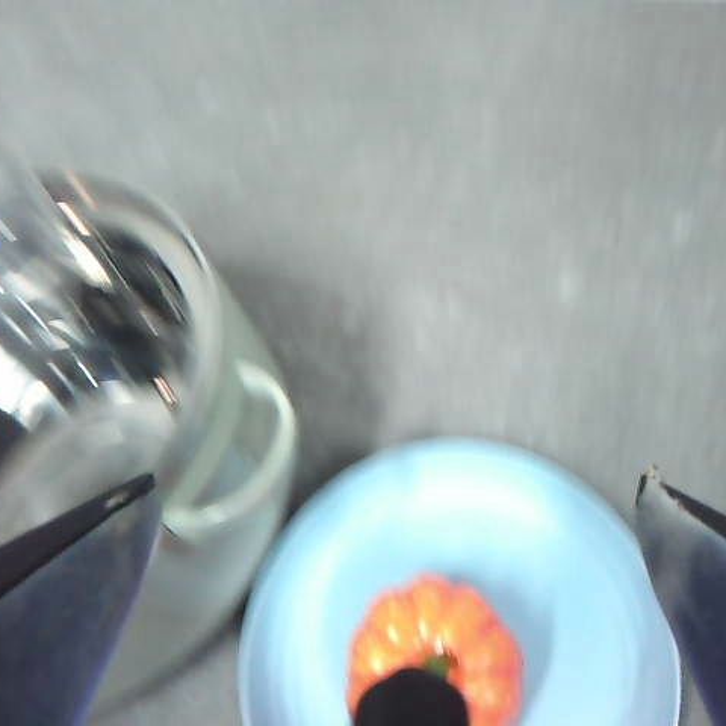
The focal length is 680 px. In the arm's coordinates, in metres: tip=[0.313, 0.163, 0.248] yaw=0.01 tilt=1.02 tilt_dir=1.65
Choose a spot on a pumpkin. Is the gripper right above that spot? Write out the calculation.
Pumpkin: at (434, 655)
Spot straight below the gripper: (450, 718)
Gap right in the image ≈ -0.003 m
Gap up in the image ≈ 0.013 m
Image right, in the arm's axes = (cos(yaw), sin(yaw)) = (cos(0.01), sin(0.01)) = (1.000, 0.010)
Image up, in the arm's axes = (-sin(yaw), cos(yaw)) = (-0.010, 1.000)
Move = gap right × image right + gap up × image up = -0.003 × (1.000, 0.010) + 0.013 × (-0.010, 1.000) = (-0.003, 0.013) m
New position = tip + move = (0.313, 0.163) + (-0.003, 0.013) = (0.310, 0.176) m
Length of the move = √((-0.003)² + 0.013²) = 0.013 m
Lined up (within 0.02 m)? 0.013 < 0.02, so yes
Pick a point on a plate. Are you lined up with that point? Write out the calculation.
Plate: at (569, 530)
Spot straight below the gripper: (450, 718)
Gap right in the image ≈ 0.065 m
Gap up in the image ≈ 0.082 m
Image right, in the arm's axes = (cos(yaw), sin(yaw)) = (cos(0.01), sin(0.01)) = (1.000, 0.010)
Image up, in the arm's axes = (-sin(yaw), cos(yaw)) = (-0.010, 1.000)
Move = gap right × image right + gap up × image up = 0.065 × (1.000, 0.010) + 0.082 × (-0.010, 1.000) = (0.064, 0.083) m
New position = tip + move = (0.313, 0.163) + (0.064, 0.083) = (0.377, 0.246) m
Length of the move = √(0.064² + 0.083²) = 0.105 m
Lined up (within 0.02 m)? 0.105 ≥ 0.02, so no
